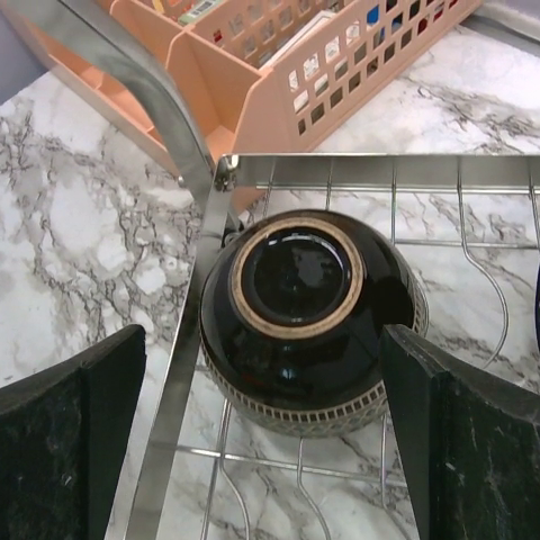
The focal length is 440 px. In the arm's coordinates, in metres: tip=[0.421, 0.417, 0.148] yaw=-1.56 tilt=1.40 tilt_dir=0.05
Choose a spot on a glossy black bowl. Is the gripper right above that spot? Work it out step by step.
Glossy black bowl: pixel (302, 293)
Where the gripper would land: (274, 348)
Gap right in the image ≈ 0.011 m
Gap up in the image ≈ 0.021 m
Image right, in the arm's axes = (cos(yaw), sin(yaw)) = (cos(-1.56), sin(-1.56)) = (0.011, -1.000)
Image up, in the arm's axes = (-sin(yaw), cos(yaw)) = (1.000, 0.011)
Move = gap right · image right + gap up · image up = 0.011 · (0.011, -1.000) + 0.021 · (1.000, 0.011) = (0.021, -0.011) m
Target = tip + move = (0.421, 0.417) + (0.021, -0.011) = (0.442, 0.406) m
Length of the move = √(0.021² + (-0.011)²) = 0.024 m
Lined up (within 0.02 m)? 0.024 ≥ 0.02, so no
